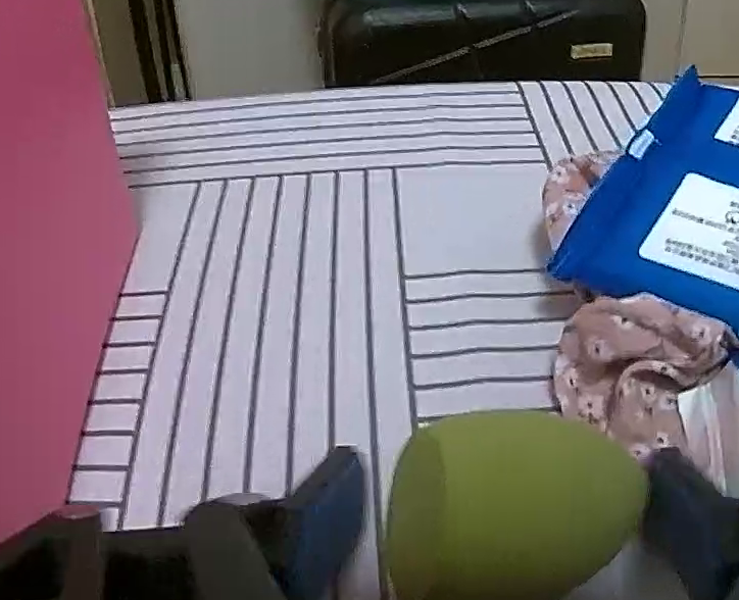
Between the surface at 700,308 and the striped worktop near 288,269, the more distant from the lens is the striped worktop near 288,269.
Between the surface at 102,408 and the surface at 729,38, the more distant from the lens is the surface at 729,38.
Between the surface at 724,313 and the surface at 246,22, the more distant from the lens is the surface at 246,22.
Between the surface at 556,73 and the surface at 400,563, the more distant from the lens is the surface at 556,73.
